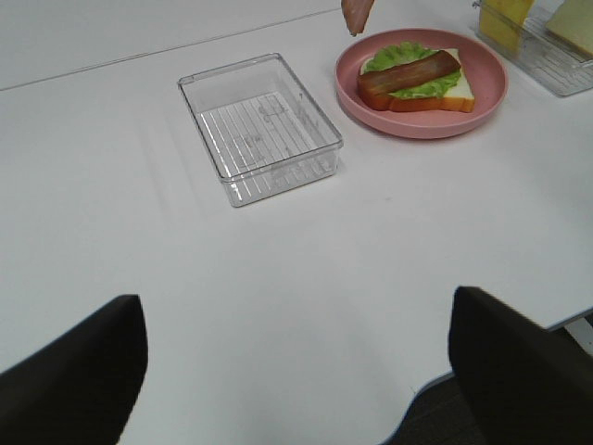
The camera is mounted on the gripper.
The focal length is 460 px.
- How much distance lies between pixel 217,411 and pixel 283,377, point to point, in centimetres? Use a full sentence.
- In the real scene, pixel 217,411 and pixel 283,377 are separated by 5 centimetres, point to point.
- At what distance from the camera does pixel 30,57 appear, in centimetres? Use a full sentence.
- From the viewpoint of this photo, pixel 30,57 is 69 centimetres away.
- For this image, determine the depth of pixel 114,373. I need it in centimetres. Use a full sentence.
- The z-distance from the camera to pixel 114,373 is 10 centimetres.
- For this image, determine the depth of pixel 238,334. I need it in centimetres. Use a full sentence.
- Relative to the camera, pixel 238,334 sits at a depth of 38 centimetres.
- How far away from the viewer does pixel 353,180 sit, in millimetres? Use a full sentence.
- From where the picture was taken, pixel 353,180 is about 496 millimetres away.
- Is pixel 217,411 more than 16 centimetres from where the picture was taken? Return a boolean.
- true
